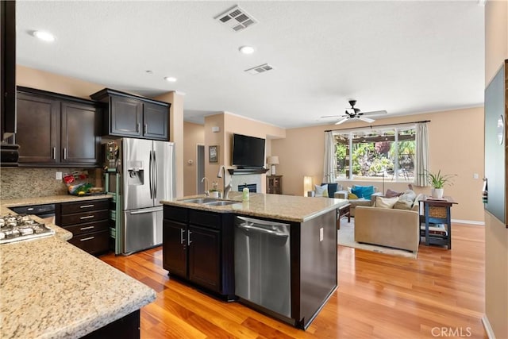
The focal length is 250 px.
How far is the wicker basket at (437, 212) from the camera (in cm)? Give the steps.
Edge pixels: (428, 211), (446, 212)
Physical span ≈ 28.9 cm
Span in the image = √((446 − 428)² + (212 − 211)²) = 18 px
Depth = focal length × physical span ÷ span in the image = 250 × 28.9 ÷ 18 = 401.4 cm
